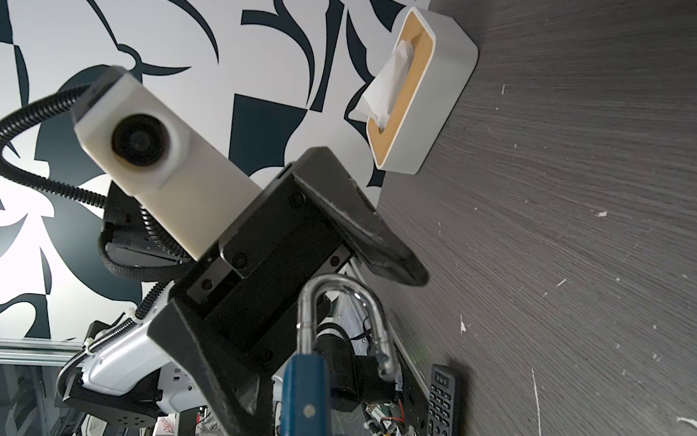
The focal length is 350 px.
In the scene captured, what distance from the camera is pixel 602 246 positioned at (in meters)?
0.281

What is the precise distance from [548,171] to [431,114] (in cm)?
19.1

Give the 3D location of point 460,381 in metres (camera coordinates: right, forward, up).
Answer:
(0.119, 0.376, -0.168)

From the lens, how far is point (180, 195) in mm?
155

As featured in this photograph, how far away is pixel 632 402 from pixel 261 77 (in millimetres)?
622

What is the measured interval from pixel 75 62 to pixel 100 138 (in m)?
0.580

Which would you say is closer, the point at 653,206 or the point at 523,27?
the point at 653,206

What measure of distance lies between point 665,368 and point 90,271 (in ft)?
2.685

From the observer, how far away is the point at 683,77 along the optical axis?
0.257m

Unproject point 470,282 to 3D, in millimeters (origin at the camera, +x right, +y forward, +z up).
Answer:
(135, 406, -71)

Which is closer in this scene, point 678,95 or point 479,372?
point 678,95

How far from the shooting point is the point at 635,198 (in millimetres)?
268

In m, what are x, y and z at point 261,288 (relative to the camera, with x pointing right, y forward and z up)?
(-0.046, 0.172, -0.034)

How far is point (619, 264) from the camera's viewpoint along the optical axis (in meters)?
0.267

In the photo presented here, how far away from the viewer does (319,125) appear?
684mm

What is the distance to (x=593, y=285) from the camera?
0.923 ft

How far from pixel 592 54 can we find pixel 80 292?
85.2 centimetres

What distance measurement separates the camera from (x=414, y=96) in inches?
18.55

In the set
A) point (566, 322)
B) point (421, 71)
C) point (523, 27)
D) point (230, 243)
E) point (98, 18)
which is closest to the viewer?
point (230, 243)

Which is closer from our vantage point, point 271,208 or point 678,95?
point 271,208

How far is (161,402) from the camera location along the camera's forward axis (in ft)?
1.323

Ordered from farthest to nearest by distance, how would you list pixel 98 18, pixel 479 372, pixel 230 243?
1. pixel 98 18
2. pixel 479 372
3. pixel 230 243

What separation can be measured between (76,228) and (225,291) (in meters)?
0.628
